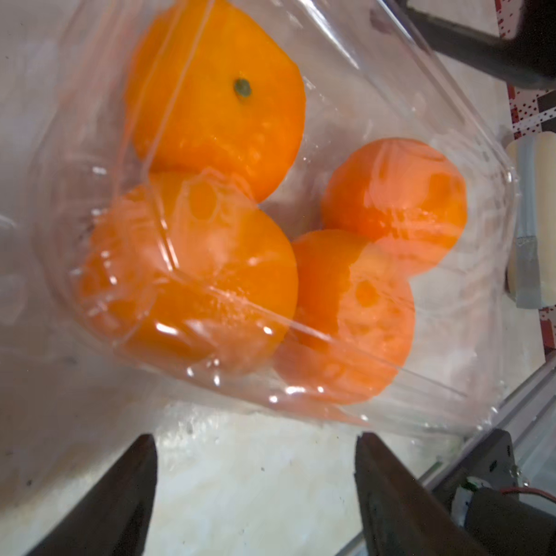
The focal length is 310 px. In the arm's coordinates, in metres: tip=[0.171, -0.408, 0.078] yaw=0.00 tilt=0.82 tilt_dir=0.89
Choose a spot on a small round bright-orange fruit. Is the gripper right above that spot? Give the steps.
Small round bright-orange fruit: at (356, 300)
Spot straight below the gripper: (179, 404)
Gap right in the picture ≈ 0.050 m
Gap up in the picture ≈ 0.045 m
Picture right, in the arm's axes = (cos(yaw), sin(yaw)) = (cos(0.00), sin(0.00)) = (1.000, 0.000)
Picture up, in the arm's axes = (-sin(yaw), cos(yaw)) = (0.000, 1.000)
Move = gap right * picture right + gap up * picture up = 0.050 * (1.000, 0.000) + 0.045 * (0.000, 1.000) = (0.050, 0.045) m
Goal = tip + move = (0.171, -0.408) + (0.050, 0.045) = (0.221, -0.363) m
Length of the move = sqrt(0.050^2 + 0.045^2) = 0.067 m
Lined up (within 0.02 m)? 0.067 >= 0.02, so no
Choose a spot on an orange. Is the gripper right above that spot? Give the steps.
Orange: at (396, 192)
Spot straight below the gripper: (179, 404)
Gap right in the picture ≈ 0.081 m
Gap up in the picture ≈ 0.094 m
Picture right, in the arm's axes = (cos(yaw), sin(yaw)) = (cos(0.00), sin(0.00)) = (1.000, 0.000)
Picture up, in the arm's axes = (-sin(yaw), cos(yaw)) = (0.000, 1.000)
Move = gap right * picture right + gap up * picture up = 0.081 * (1.000, 0.000) + 0.094 * (0.000, 1.000) = (0.081, 0.094) m
Goal = tip + move = (0.171, -0.408) + (0.081, 0.094) = (0.252, -0.314) m
Length of the move = sqrt(0.081^2 + 0.094^2) = 0.124 m
Lined up (within 0.02 m)? 0.124 >= 0.02, so no
